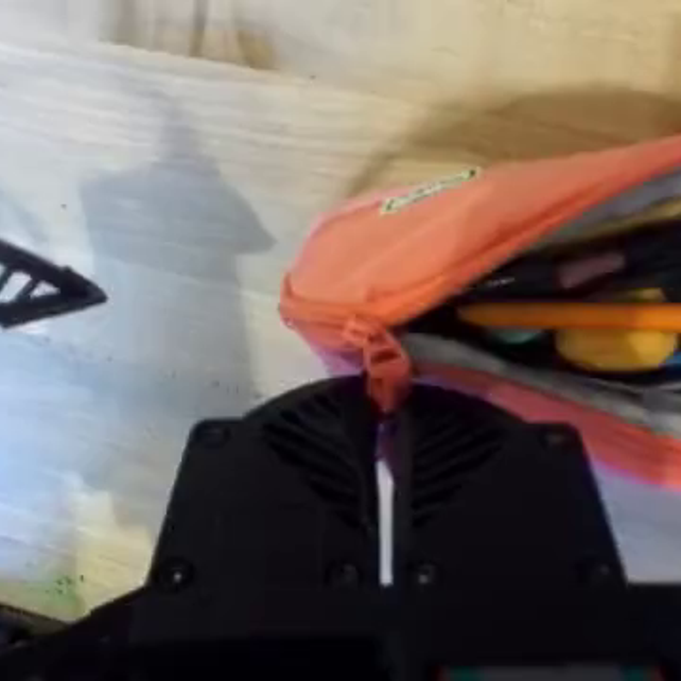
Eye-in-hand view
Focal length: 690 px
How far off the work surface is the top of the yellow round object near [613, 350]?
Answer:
3.8cm
